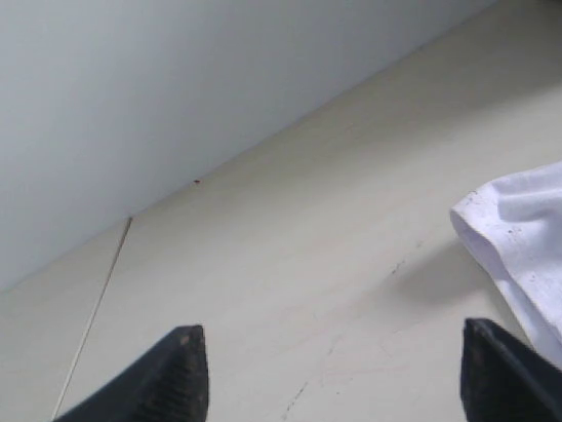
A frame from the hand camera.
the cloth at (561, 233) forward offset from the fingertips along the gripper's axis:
0.197 metres
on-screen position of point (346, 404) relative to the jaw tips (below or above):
below
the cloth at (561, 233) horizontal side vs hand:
right
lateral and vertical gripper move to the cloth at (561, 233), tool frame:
0.146 metres right, then 0.046 metres down
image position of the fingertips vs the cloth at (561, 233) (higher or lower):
lower
